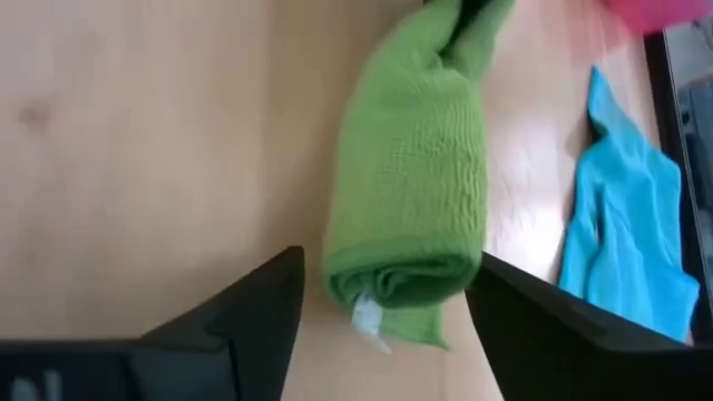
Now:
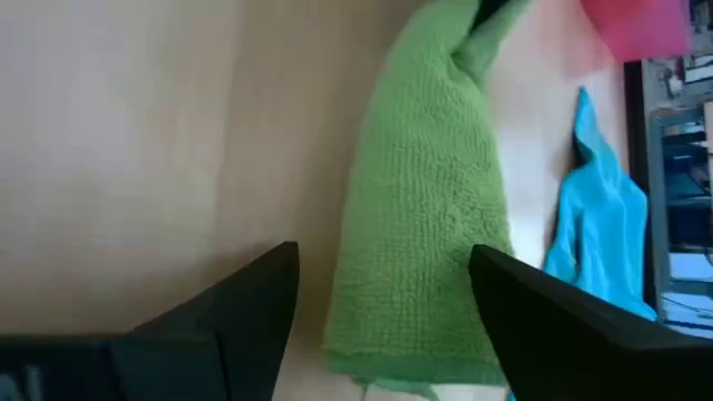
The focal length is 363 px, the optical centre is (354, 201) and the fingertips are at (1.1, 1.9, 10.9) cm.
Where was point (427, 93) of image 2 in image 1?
[408, 93]
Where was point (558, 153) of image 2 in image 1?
[573, 132]
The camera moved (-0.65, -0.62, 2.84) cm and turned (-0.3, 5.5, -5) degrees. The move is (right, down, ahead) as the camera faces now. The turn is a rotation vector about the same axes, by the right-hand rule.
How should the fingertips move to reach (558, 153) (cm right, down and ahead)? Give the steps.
Same point in image 1: (573, 132)
Lens distortion: small
Without the rotation = (573, 132) rotated by (0.3, -5.5, 5) degrees = (533, 151)
Shift in x = 533 - 558 = -25 px
Pixels from centre = 533 - 354 = 179 px
Depth = (focal length * move right - pixels from centre * move ahead) / shift = (363 * (-0.65) - 179 * 2.84) / (-25) = (-235.95 - 508.36) / (-25) = -744.31 / (-25) = 29.8 cm
Right of the camera ~ 16.9 cm
Down from the camera ~ -4.0 cm
From the fingertips = (right, down, depth) - fingertips = (16.9, -4.0, 29.8) - (1.1, 1.9, 10.9) = (15.8, -5.9, 18.9) cm
Between the fingers? no
